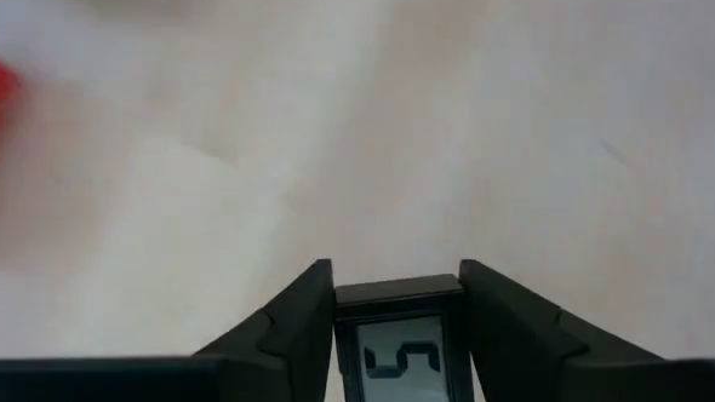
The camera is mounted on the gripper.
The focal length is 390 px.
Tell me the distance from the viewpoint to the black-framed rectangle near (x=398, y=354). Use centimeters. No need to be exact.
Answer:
approx. 9 centimeters
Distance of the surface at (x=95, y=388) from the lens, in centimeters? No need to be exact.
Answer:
approx. 4 centimeters
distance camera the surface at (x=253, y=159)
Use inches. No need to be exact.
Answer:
approx. 8 inches
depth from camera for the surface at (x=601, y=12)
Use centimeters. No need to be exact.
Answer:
approx. 19 centimeters
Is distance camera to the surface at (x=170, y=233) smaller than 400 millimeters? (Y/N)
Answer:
Y
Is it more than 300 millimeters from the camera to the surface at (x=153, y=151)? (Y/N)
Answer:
N
